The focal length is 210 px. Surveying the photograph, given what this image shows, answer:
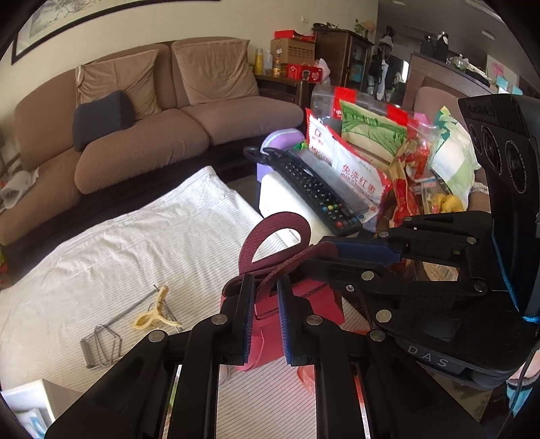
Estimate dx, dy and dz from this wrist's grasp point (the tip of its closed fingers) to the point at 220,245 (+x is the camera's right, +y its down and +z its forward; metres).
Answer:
(-0.080, 0.004, 0.235)

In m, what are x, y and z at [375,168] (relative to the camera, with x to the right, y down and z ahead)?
(0.147, -0.073, 0.242)

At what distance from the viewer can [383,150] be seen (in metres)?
0.362

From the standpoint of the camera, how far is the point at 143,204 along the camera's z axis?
2.740ft

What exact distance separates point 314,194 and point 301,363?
24.8 cm

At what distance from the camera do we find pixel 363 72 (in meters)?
1.818

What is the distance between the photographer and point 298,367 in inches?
8.58

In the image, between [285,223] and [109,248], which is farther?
[109,248]

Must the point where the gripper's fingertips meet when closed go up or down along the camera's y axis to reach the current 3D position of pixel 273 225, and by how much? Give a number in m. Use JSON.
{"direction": "up", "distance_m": 0.034}

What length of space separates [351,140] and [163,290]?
48.1 cm

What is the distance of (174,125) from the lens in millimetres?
839

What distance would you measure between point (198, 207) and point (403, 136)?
17.02 inches

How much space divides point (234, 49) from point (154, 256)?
148.0 centimetres

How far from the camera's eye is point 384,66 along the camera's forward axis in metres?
1.710

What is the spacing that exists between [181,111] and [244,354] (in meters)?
1.290

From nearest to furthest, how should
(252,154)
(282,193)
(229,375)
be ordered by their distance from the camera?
(229,375) < (282,193) < (252,154)

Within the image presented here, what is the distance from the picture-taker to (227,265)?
0.336m

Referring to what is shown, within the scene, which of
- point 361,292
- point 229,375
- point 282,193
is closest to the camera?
point 361,292

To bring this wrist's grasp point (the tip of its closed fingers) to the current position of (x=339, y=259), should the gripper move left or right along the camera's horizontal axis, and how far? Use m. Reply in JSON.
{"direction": "right", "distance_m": 0.045}

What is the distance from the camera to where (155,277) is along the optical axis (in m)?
0.305

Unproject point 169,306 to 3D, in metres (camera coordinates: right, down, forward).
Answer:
(-0.145, 0.126, 0.275)

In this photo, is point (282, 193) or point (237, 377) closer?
point (237, 377)

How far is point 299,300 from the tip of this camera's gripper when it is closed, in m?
0.039

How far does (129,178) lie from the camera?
720 mm

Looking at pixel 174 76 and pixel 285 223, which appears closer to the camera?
pixel 285 223

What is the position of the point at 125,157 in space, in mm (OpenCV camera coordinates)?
(-569, -267, 673)

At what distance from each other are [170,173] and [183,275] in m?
0.672
